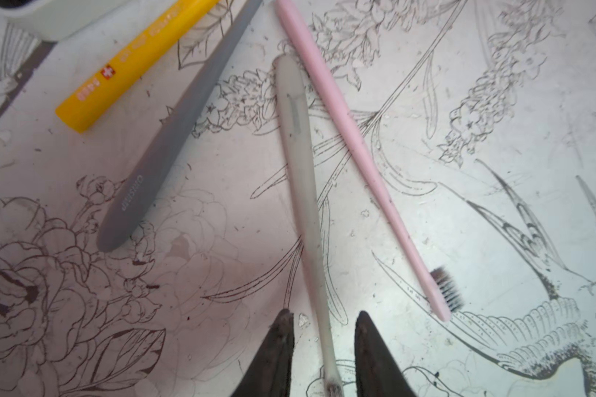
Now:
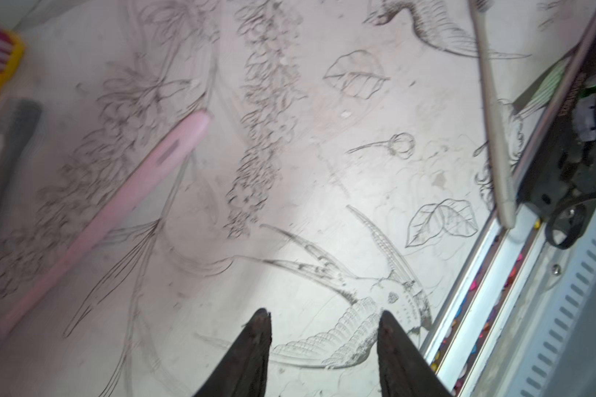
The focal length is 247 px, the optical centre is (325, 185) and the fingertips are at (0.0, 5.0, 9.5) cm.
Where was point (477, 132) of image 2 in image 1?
out of view
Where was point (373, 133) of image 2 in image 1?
out of view
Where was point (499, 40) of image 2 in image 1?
out of view
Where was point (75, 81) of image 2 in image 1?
out of view
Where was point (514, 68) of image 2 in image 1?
out of view
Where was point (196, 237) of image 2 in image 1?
[407, 145]
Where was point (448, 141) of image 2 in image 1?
out of view
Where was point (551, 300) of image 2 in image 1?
out of view
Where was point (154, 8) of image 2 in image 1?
out of view
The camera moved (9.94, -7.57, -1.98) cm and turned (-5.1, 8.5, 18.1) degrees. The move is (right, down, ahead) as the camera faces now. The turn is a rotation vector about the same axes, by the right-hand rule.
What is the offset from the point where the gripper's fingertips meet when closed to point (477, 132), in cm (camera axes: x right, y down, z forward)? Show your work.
In image 1: out of view, so can't triangulate
Depth ≈ 20.5 cm
Right of the camera ≈ 12.7 cm
Down from the camera ≈ -4.1 cm
From the fingertips = (right, down, depth) - fingertips = (12.7, -4.1, 20.5) - (0.0, 5.0, 9.5) = (12.7, -9.1, 11.0) cm
Between the fingers? no
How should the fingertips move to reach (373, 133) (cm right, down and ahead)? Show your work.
In image 1: out of view, so can't triangulate
Depth ≈ 18.6 cm
Right of the camera ≈ 3.6 cm
Down from the camera ≈ -3.6 cm
From the fingertips = (right, down, depth) - fingertips = (3.6, -3.6, 18.6) - (0.0, 5.0, 9.5) = (3.6, -8.6, 9.1) cm
Between the fingers? no
